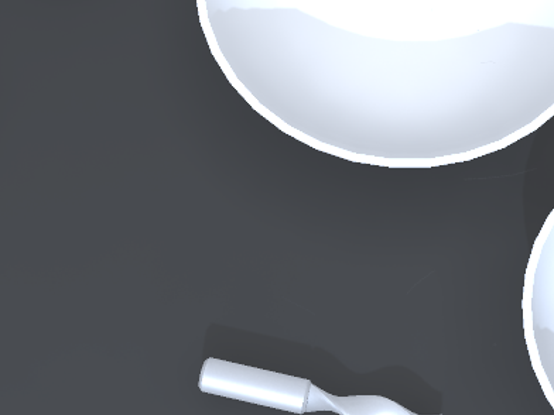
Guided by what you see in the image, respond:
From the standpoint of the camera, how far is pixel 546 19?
19.42 inches

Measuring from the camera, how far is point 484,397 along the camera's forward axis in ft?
1.516

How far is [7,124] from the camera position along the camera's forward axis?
50.6cm

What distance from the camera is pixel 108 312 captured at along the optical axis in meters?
0.480

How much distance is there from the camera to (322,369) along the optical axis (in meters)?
0.469

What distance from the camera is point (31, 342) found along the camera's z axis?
47.8 cm

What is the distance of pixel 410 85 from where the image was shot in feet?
1.635
